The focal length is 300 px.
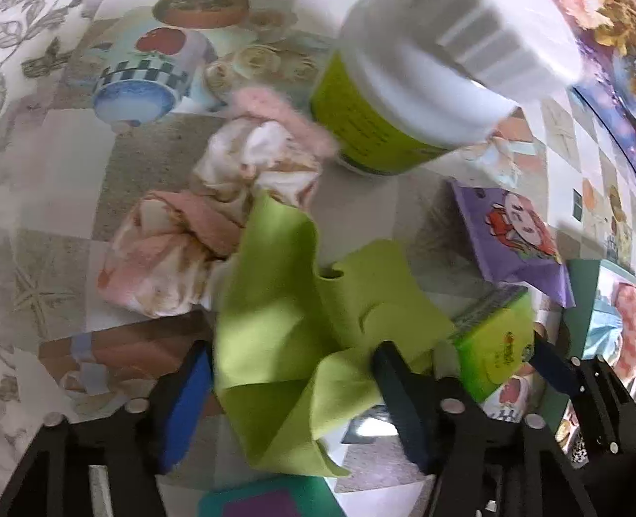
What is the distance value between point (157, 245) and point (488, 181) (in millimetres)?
171

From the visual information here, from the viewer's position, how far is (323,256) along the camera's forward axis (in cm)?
12.9

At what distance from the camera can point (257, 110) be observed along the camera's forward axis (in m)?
0.092

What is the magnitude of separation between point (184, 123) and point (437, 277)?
0.457 ft

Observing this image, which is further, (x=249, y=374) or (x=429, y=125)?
(x=249, y=374)

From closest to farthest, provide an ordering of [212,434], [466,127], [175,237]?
[466,127] < [175,237] < [212,434]

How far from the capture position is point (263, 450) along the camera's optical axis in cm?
11.1

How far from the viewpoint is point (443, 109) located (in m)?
0.064

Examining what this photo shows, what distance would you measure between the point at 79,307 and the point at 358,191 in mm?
136

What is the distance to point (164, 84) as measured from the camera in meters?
0.109

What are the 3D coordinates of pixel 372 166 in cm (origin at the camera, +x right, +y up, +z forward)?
(2.1, 3.4, 10.9)

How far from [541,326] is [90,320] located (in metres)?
0.274

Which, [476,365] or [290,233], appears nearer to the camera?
[290,233]

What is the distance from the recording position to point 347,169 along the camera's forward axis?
5.16 inches

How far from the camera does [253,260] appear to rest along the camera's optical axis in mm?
82

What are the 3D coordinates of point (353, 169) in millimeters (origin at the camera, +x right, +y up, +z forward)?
(15, 36, 119)

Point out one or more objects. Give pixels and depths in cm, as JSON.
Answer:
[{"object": "crumpled lime-green cloth", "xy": [283, 315], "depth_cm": 9.7}]

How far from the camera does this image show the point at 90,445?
0.050 metres
